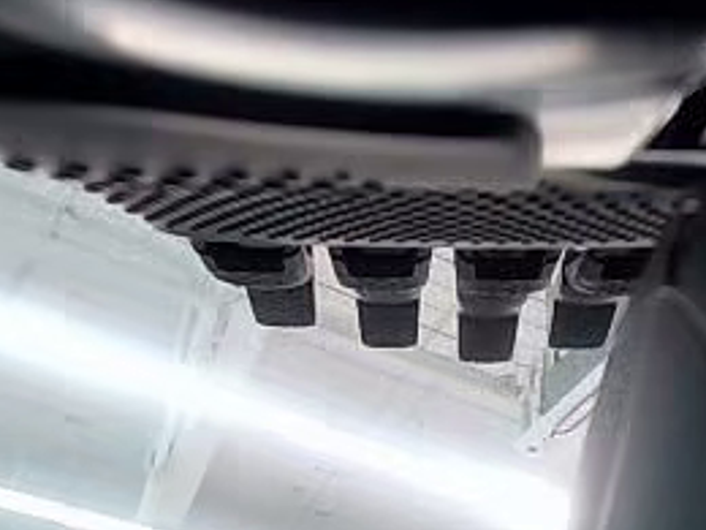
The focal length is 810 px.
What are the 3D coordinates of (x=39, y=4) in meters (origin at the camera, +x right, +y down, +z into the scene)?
(-0.016, -0.013, 0.049)

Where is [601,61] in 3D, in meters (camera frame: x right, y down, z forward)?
(0.014, -0.011, 0.046)

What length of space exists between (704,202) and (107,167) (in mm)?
41

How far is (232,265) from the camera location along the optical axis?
115 mm

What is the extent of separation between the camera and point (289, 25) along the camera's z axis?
48 mm

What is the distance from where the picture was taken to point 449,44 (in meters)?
0.047

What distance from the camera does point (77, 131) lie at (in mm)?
57

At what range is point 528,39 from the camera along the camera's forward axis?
0.046m

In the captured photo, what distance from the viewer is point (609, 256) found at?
89 mm

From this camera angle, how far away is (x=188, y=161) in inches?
2.43

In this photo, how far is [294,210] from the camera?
0.075m

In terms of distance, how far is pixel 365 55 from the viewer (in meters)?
0.048

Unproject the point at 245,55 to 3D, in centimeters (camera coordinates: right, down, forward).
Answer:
(-0.6, -1.1, 5.0)
